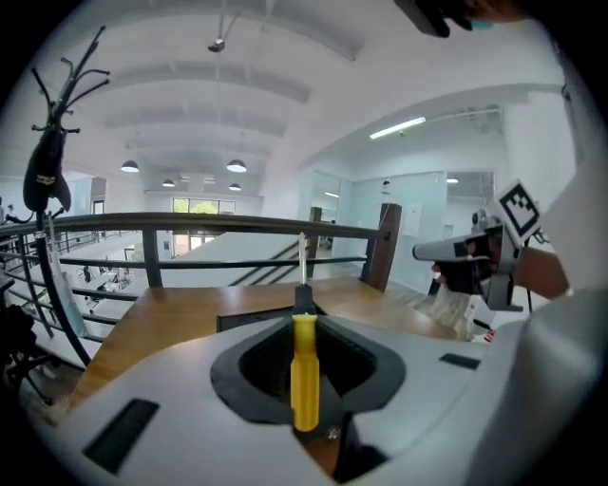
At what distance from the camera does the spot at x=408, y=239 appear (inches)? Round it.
about 110in

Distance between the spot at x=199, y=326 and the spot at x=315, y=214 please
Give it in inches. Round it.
about 92in

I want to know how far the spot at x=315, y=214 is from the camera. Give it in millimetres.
about 2467mm

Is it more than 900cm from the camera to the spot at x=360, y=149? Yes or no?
no

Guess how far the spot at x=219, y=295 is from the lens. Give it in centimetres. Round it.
about 50cm

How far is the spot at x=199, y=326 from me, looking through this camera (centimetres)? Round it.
about 32cm

